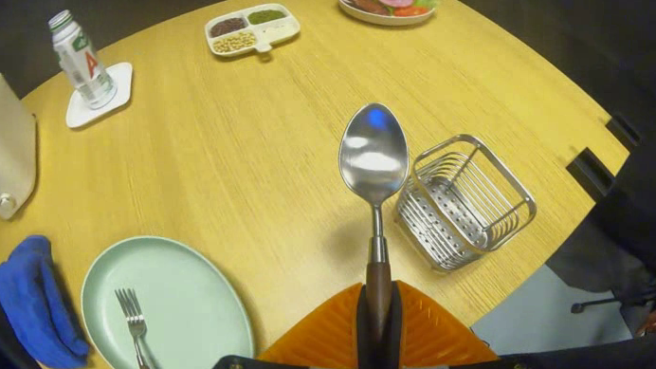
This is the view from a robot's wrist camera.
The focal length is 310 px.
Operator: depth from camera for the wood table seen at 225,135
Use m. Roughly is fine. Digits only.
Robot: 0.36
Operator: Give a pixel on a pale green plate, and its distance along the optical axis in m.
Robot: 168,310, 0.24 m
